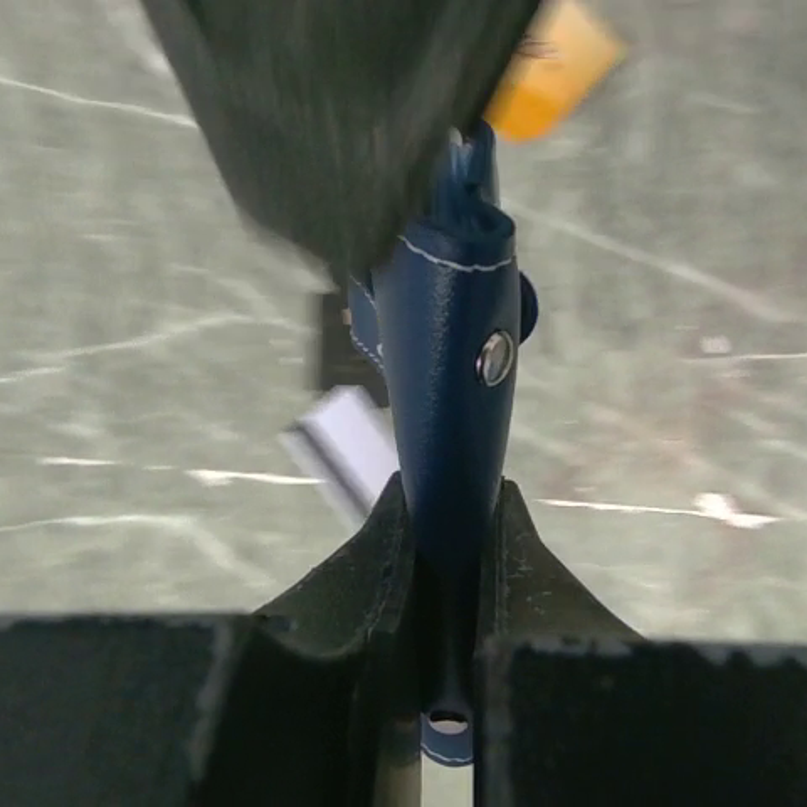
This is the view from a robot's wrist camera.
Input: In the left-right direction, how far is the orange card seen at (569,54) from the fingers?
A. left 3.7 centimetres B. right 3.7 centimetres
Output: B
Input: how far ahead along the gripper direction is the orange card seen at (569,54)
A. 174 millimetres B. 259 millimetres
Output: B
